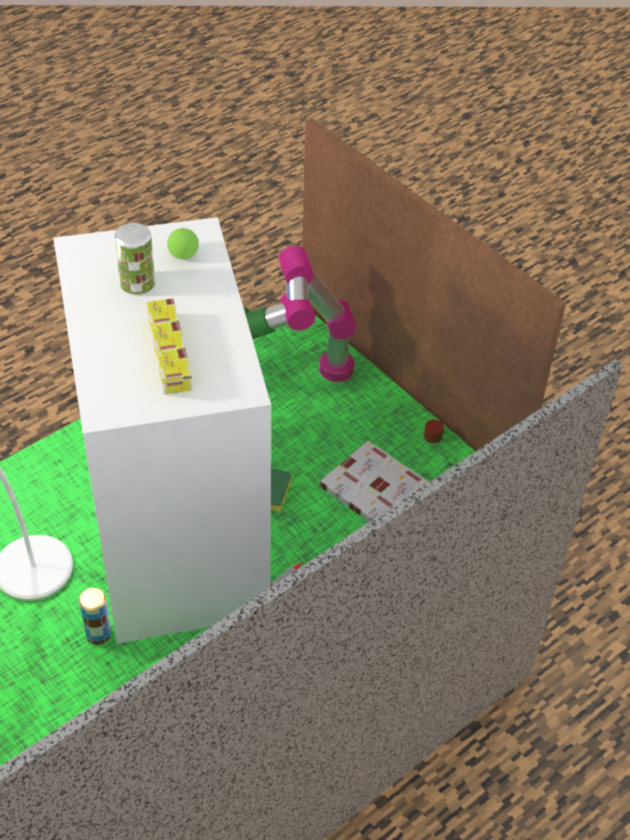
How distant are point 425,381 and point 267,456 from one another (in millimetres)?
860

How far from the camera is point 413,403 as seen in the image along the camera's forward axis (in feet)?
10.08

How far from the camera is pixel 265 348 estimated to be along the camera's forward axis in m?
3.18

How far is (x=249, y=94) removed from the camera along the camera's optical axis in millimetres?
5013

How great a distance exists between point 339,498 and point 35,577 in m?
0.69

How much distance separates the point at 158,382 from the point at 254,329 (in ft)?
2.28

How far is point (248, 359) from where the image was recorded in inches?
88.18

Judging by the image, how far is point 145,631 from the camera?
258.8 cm

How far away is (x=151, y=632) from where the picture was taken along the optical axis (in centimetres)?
259.5

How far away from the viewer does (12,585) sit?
2.66 meters

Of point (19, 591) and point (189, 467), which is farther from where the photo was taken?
point (19, 591)

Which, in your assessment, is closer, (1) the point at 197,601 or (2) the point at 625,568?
(1) the point at 197,601

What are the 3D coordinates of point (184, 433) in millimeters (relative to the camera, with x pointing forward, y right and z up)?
(2172, -223, -23)

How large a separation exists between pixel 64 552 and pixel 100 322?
0.65 meters

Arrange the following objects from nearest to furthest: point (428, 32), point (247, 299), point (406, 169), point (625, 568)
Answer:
1. point (625, 568)
2. point (247, 299)
3. point (406, 169)
4. point (428, 32)

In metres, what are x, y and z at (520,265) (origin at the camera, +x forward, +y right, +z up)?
(4.375, 0.708, 0.533)

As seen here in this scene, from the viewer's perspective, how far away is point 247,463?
2270 millimetres
